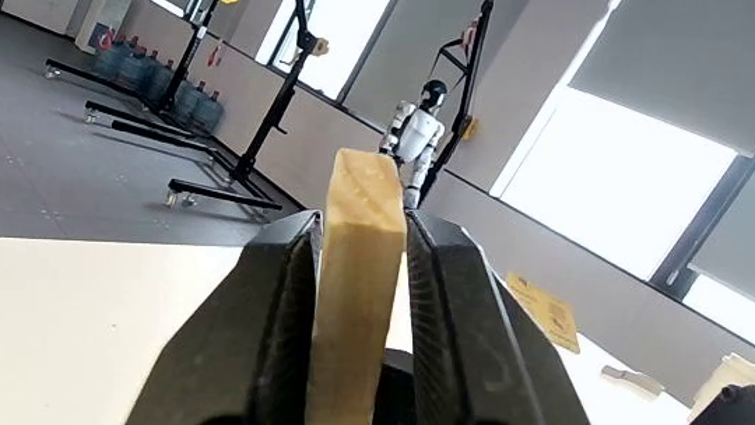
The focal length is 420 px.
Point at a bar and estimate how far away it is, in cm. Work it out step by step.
Pixel: (357, 304)
Edges: (313, 319), (387, 328)
Size in the image = √((387 - 313)² + (328 - 319)²) = 75 px
True size ≈ 1.3 cm
Distance = focal length · true size / size in the image = 420 · 1.3 / 75 = 7.3 cm
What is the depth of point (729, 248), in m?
2.152
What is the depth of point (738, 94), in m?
2.201
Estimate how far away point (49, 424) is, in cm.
26.0
